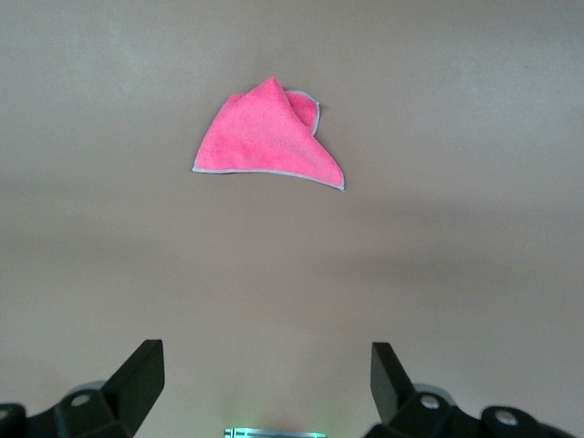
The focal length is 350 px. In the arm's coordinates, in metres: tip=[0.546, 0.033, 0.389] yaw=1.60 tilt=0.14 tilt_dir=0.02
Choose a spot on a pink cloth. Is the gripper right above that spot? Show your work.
Pink cloth: pixel (262, 131)
Where the gripper would land: (284, 195)
Error right in the picture ≈ -0.029 m
Error up in the picture ≈ 0.096 m
Picture right, in the arm's axes = (cos(yaw), sin(yaw)) = (cos(1.60), sin(1.60)) = (-0.029, 1.000)
Picture up, in the arm's axes = (-sin(yaw), cos(yaw)) = (-1.000, -0.029)
Move = error right × picture right + error up × picture up = -0.029 × (-0.029, 1.000) + 0.096 × (-1.000, -0.029) = (-0.095, -0.032) m
Target = tip + move = (0.546, 0.033) + (-0.095, -0.032) = (0.451, 0.001) m
Length of the move = √((-0.095)² + (-0.032)²) = 0.100 m
Lined up (within 0.02 m)? 0.100 ≥ 0.02, so no
